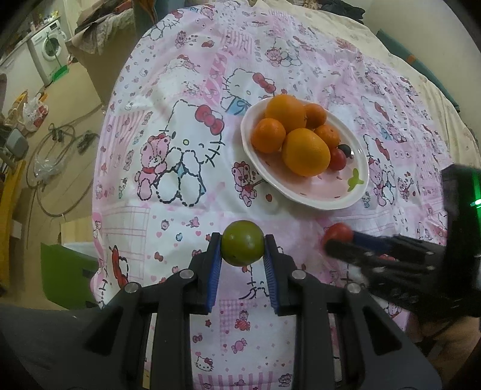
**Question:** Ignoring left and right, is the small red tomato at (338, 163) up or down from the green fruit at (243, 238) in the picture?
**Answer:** up

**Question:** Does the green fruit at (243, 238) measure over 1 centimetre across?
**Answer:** yes

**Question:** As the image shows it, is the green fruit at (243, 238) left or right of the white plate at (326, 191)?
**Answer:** left

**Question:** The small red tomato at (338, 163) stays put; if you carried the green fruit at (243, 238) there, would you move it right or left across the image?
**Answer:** right

